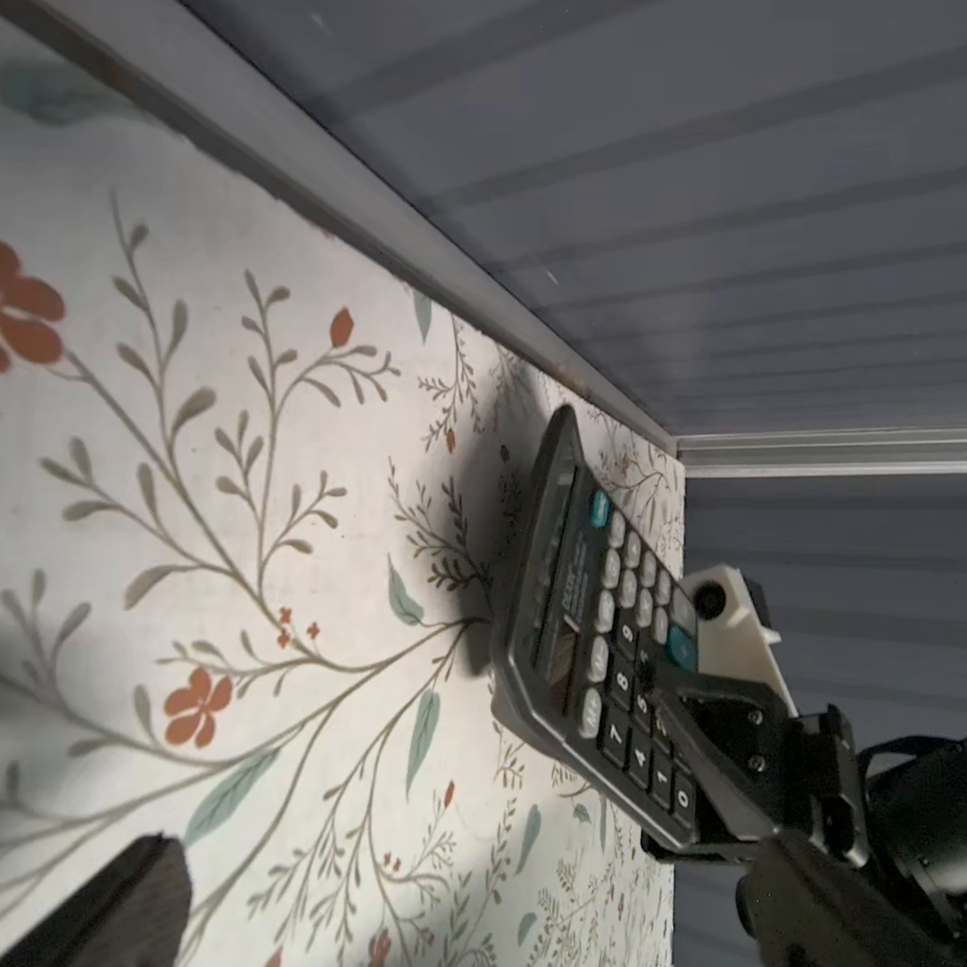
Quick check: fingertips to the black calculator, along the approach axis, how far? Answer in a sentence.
Ignoring sideways offset, the black calculator is ahead of the fingertips along the gripper's axis by 122 mm.

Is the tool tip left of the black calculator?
Yes.

